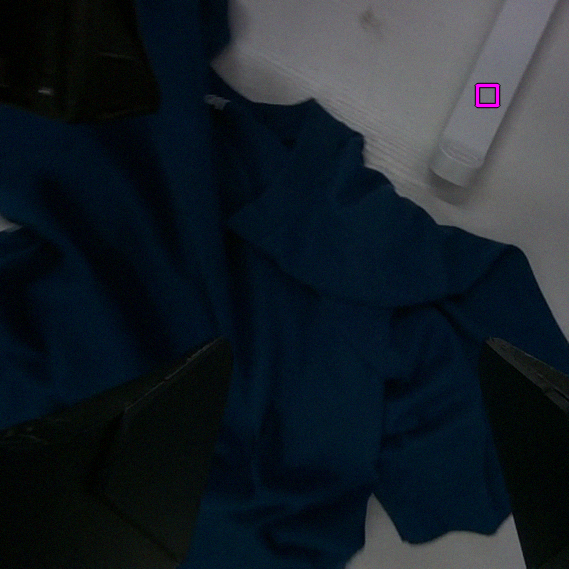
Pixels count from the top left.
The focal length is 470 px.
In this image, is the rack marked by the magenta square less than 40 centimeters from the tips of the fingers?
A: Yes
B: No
A
